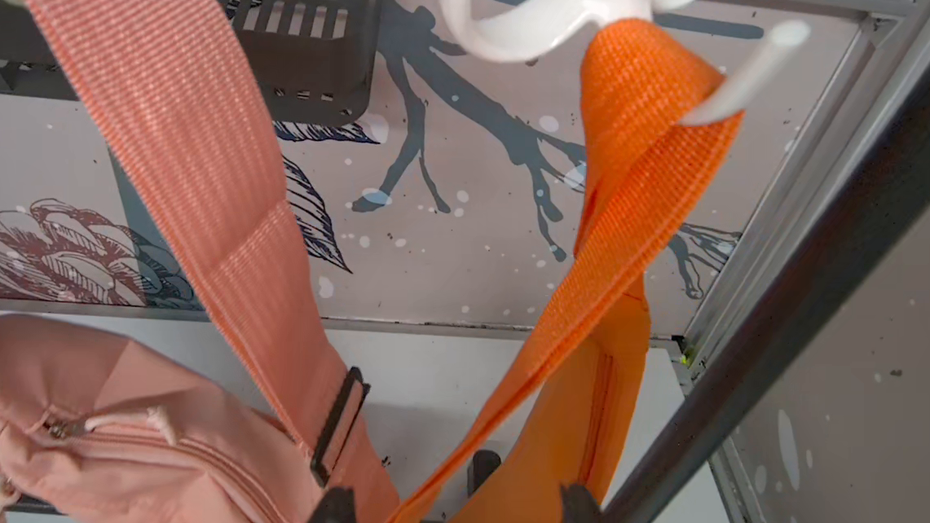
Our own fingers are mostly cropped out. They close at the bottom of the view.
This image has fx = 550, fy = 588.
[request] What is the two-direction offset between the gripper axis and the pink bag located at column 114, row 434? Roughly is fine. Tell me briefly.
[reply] You'd move 175 millimeters left and 136 millimeters down.
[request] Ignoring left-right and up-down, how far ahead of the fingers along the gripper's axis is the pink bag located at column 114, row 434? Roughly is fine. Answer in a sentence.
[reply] Depth-wise, along the approach, the pink bag located at column 114, row 434 lies in front of the fingers by 135 millimeters.
